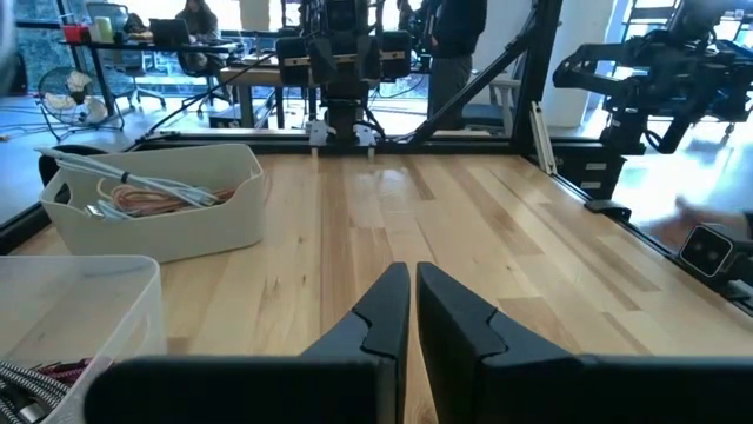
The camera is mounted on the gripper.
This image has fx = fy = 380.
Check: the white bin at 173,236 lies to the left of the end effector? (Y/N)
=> Y
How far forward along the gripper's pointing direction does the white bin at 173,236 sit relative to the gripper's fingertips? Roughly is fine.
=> approx. 0.25 meters
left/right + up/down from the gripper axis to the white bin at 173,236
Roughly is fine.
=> 0.22 meters to the left and 0.09 meters down
